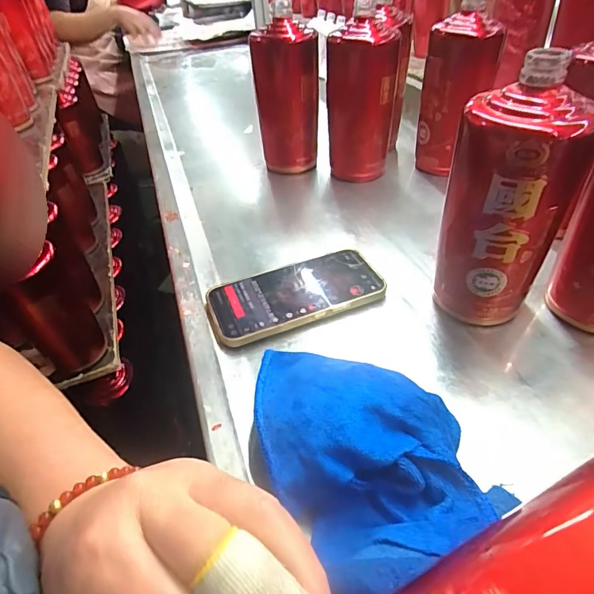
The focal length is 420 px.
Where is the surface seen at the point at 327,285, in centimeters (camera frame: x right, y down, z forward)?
(2.9, -1.1, 40.0)

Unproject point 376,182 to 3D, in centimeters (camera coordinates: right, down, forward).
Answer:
(10.4, -15.1, 56.0)

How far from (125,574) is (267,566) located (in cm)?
4.5

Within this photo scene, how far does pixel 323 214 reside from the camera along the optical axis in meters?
0.516

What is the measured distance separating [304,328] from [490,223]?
0.172 metres

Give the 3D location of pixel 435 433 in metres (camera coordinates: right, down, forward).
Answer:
(0.083, 0.082, 0.254)

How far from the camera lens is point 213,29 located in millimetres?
1430

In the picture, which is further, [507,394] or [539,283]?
[539,283]

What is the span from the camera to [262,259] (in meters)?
0.458

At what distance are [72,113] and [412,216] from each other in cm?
80.3

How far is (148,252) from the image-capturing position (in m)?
1.102

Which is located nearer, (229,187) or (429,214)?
(429,214)

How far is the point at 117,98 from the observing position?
1.401m

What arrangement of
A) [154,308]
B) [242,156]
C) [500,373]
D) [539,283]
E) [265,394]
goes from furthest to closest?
[242,156]
[154,308]
[539,283]
[500,373]
[265,394]

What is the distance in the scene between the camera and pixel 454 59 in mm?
461

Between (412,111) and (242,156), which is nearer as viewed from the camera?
(412,111)

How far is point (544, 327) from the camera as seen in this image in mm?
353

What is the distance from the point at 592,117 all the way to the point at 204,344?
0.314m

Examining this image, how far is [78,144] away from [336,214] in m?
0.736

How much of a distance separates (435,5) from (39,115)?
0.776 m

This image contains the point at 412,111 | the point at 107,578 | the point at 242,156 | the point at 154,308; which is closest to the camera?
the point at 107,578

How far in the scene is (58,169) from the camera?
0.688 m

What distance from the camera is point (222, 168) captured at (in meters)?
1.539
